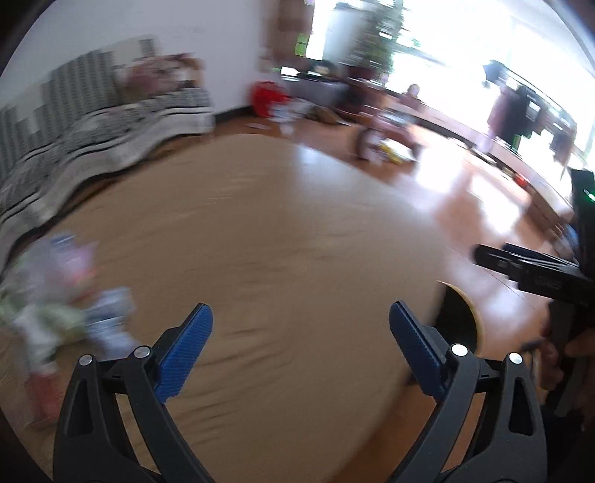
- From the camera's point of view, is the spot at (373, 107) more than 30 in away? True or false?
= True
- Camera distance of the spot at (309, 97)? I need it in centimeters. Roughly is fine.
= 211
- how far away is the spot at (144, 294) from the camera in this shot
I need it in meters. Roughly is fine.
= 0.20
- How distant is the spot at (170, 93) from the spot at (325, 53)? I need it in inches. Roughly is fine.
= 82
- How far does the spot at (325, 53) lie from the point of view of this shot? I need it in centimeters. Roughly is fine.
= 194
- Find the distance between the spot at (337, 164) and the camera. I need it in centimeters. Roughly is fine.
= 41
